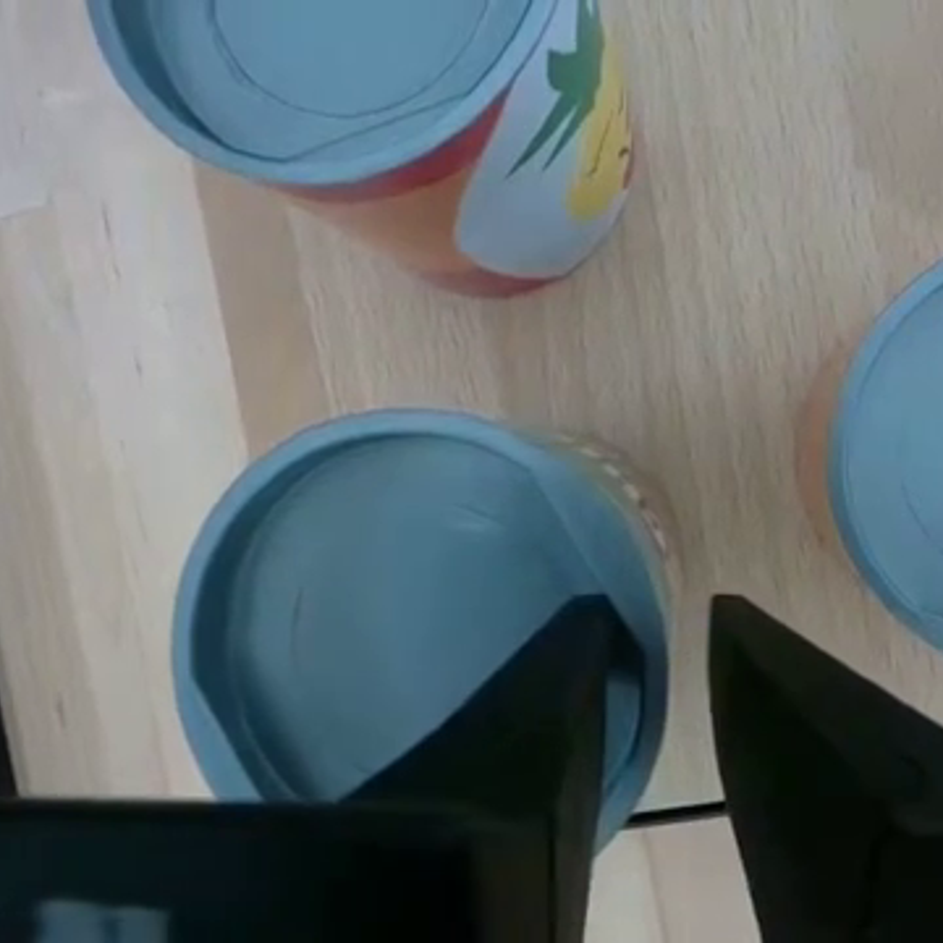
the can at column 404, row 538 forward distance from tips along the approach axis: 0.009 meters
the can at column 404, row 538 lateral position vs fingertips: 0.033 meters to the left
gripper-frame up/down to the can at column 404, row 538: 0.009 meters up
